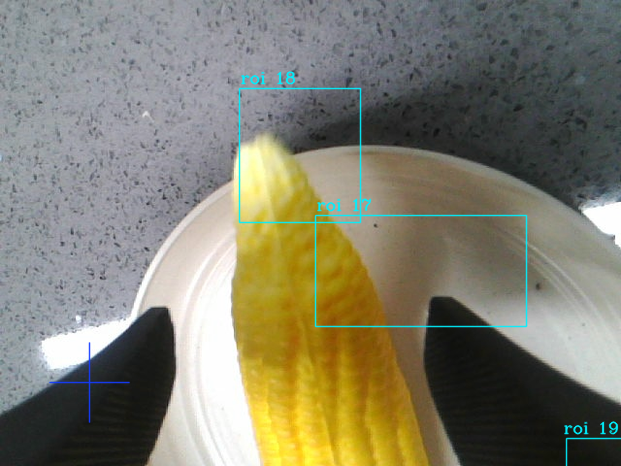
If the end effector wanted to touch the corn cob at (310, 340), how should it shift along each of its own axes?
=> 0.2 cm right / 0.7 cm down / 0.5 cm forward.
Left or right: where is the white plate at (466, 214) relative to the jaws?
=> Right.
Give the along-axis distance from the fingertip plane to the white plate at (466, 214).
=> About 4.0 cm.
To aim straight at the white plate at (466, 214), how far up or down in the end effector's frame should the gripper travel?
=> 1.5 cm up.
